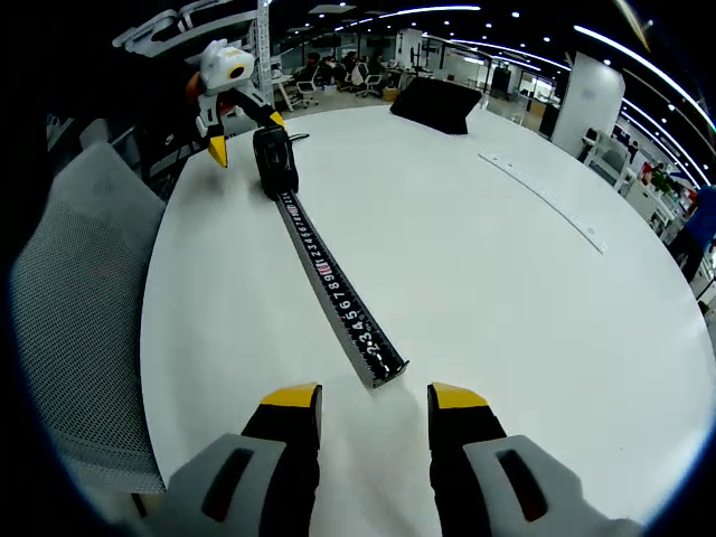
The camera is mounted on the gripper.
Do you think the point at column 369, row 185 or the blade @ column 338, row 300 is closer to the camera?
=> blade @ column 338, row 300
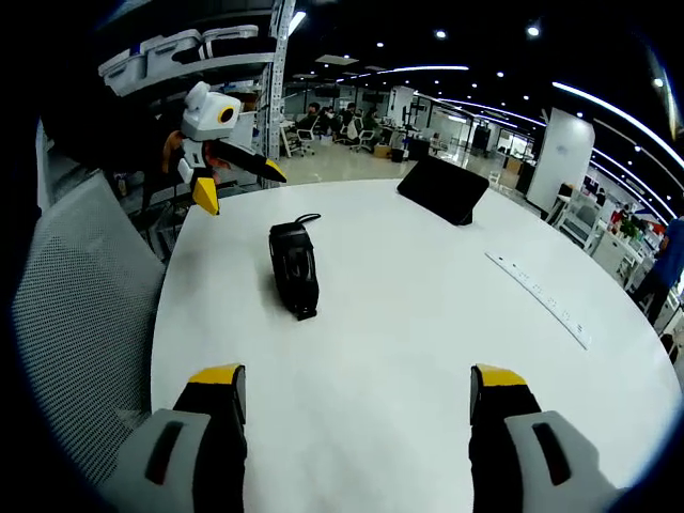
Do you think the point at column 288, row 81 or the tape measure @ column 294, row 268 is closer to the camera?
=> tape measure @ column 294, row 268
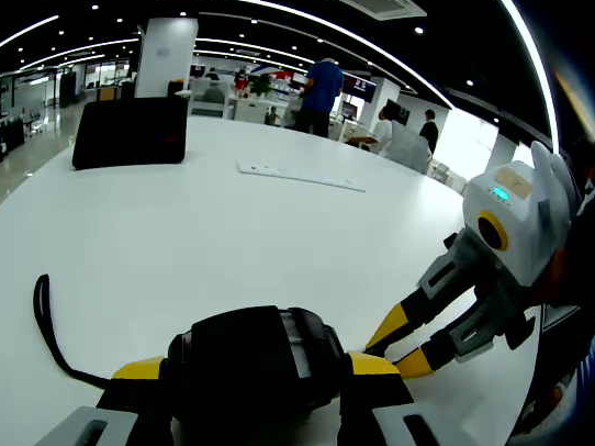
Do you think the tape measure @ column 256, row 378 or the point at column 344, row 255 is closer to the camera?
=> tape measure @ column 256, row 378
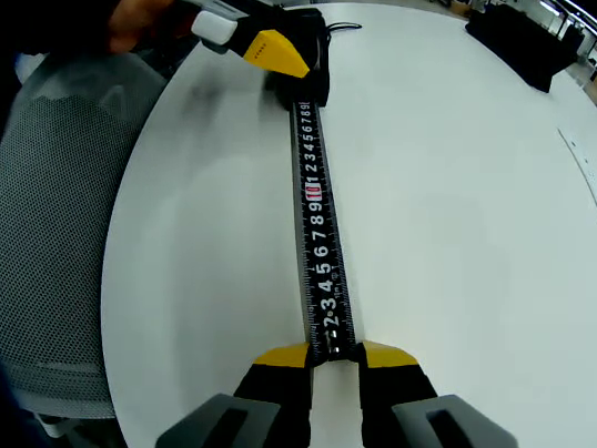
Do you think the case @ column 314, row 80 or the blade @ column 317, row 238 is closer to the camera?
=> blade
